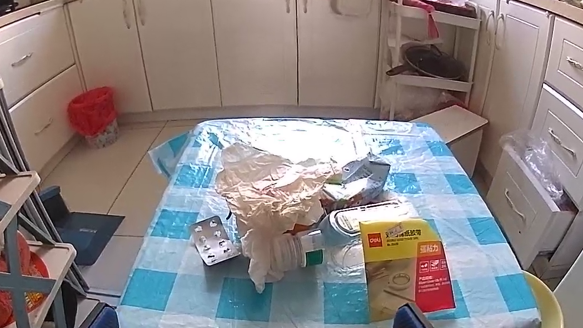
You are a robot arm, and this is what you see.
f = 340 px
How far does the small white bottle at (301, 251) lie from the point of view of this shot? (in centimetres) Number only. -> 36.0
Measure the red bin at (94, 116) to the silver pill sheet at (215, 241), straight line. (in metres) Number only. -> 1.332
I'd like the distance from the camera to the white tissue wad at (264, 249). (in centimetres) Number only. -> 37.0
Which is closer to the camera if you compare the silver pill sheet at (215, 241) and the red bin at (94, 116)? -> silver pill sheet
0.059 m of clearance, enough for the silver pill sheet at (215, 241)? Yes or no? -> Yes.
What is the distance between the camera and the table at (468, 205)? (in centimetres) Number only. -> 45.1
